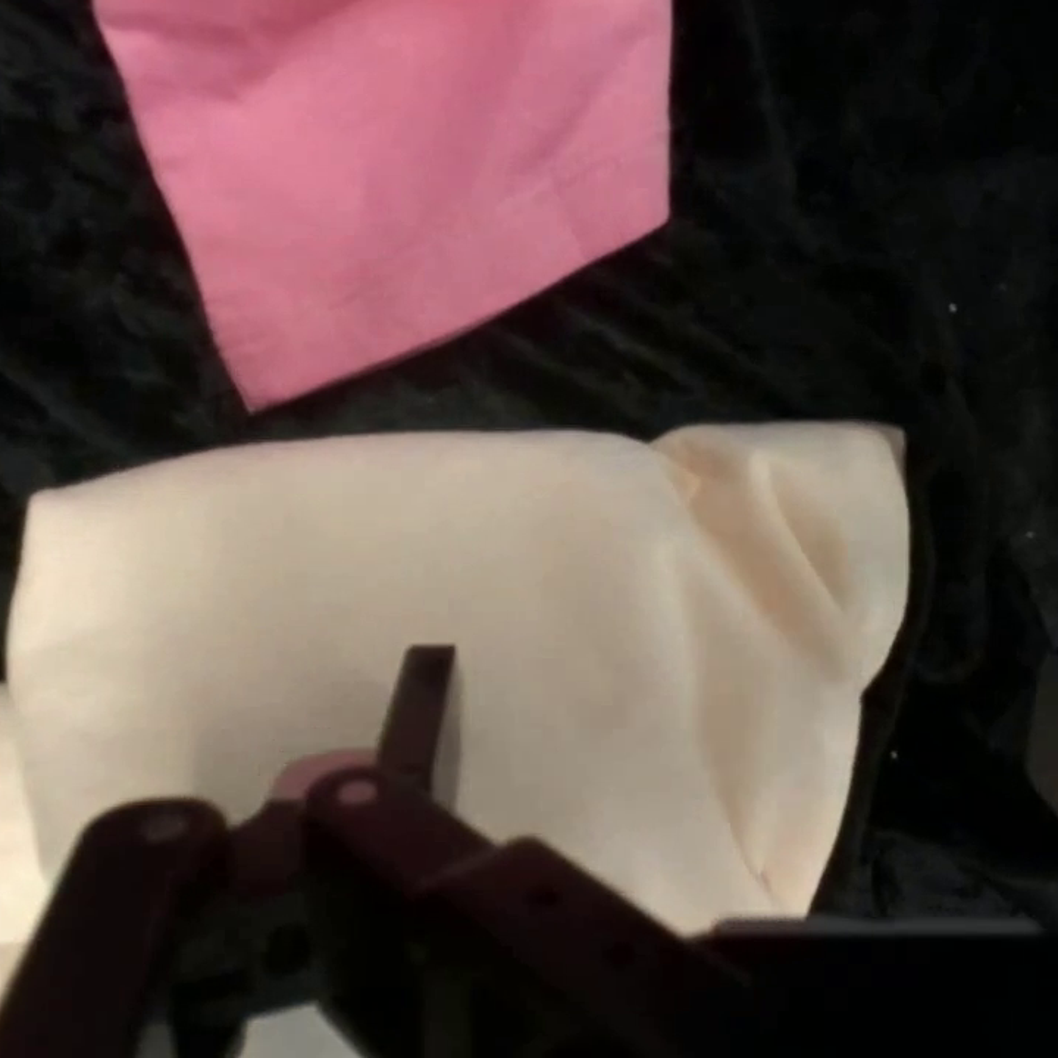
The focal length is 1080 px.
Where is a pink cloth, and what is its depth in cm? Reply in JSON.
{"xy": [407, 144], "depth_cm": 18.8}
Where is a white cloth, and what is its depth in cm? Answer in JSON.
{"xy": [663, 585], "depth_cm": 18.1}
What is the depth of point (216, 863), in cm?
10.4
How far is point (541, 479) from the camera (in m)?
0.181
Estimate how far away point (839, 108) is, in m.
0.205
